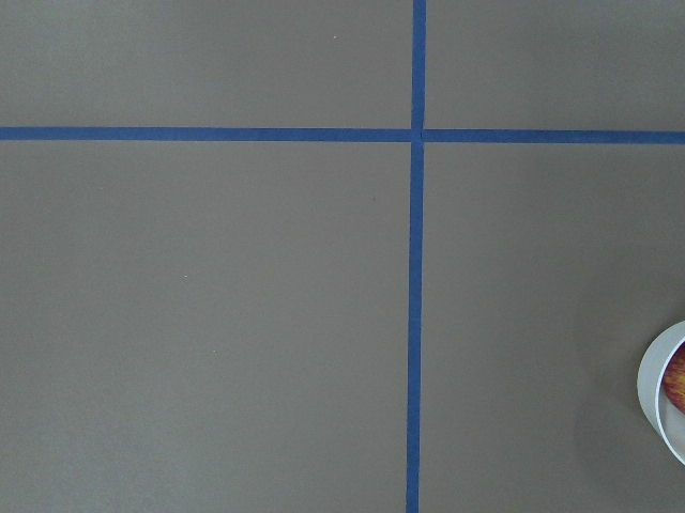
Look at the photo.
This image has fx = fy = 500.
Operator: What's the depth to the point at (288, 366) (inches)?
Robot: It's roughly 15.1 inches from the lens.
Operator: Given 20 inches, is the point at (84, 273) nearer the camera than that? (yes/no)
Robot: yes
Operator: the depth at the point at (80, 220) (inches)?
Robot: Somewhere near 15.0 inches.
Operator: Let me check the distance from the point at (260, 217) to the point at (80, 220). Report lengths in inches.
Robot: Roughly 5.5 inches.
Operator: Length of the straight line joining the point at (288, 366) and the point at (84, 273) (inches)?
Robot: About 6.8 inches, straight-line.
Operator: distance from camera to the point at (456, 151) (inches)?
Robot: About 14.7 inches from the camera.
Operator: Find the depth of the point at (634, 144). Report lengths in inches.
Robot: The camera is 14.6 inches from the point at (634, 144).
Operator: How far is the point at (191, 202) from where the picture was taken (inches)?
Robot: About 14.9 inches from the camera.
